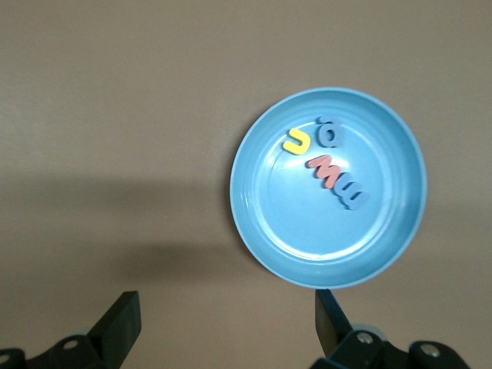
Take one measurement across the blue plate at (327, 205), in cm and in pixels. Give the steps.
True span ~ 19.7 cm
Opposite edges: (230, 187), (426, 187)
Span in the image = 426 - 230 = 196 px
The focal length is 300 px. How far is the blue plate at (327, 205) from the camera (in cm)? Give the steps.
Distance = focal length * true span / span in the image = 300 * 19.7 / 196 = 30.2 cm
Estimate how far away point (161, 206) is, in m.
0.298
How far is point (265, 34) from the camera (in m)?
0.300
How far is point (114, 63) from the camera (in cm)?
28.7
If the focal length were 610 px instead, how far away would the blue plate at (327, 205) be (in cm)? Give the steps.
Distance = focal length * true span / span in the image = 610 * 19.7 / 196 = 61.3 cm
